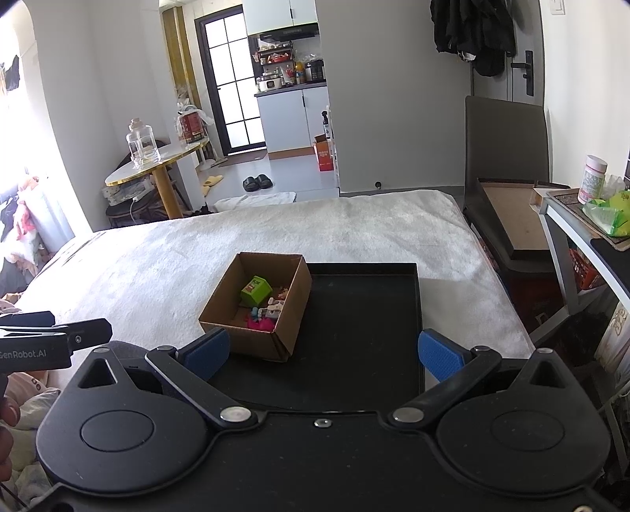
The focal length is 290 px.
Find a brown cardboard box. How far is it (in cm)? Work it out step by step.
Position in the image: (285, 271)
Edge pixels: (215, 288), (303, 314)
Size in pixels = √((303 − 215)² + (314 − 288)²) = 92 px
Physical size ≈ 17.9 cm
Depth = focal length × physical size ÷ size in pixels = 290 × 17.9 ÷ 92 = 56.4 cm
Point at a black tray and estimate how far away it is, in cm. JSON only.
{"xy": [355, 354], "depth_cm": 49.8}
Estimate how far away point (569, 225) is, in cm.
35.3
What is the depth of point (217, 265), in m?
0.78
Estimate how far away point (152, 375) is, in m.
0.07
